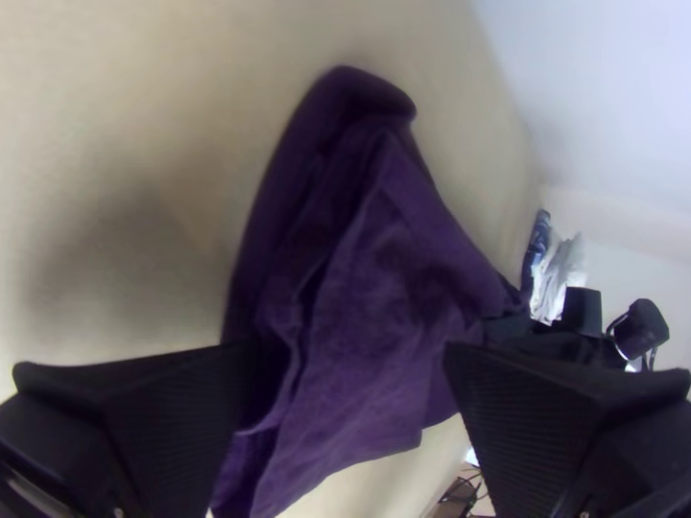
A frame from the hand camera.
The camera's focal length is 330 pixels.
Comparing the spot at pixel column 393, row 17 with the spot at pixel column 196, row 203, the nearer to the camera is the spot at pixel column 196, row 203.
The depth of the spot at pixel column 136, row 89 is 68 mm.
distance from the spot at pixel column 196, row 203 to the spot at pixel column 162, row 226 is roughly 13 mm
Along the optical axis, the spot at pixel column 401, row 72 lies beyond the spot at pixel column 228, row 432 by 81 mm.
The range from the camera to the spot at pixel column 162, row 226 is 85 mm.
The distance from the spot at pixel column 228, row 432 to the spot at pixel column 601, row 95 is 754 mm.
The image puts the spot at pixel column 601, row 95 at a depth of 449 mm.
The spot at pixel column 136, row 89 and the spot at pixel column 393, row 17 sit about 145 mm from each other.
